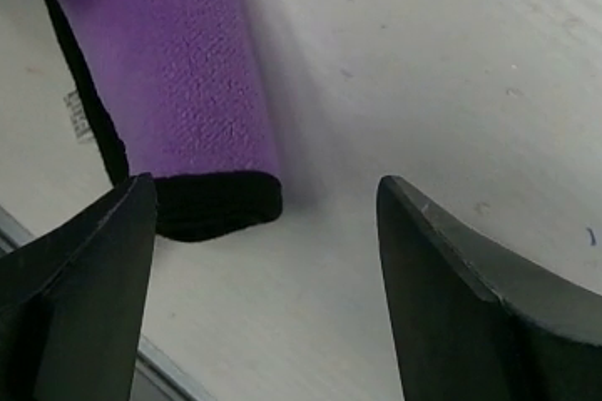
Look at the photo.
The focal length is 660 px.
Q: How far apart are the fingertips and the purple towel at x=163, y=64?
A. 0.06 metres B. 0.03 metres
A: A
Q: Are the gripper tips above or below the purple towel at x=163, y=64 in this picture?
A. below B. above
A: A
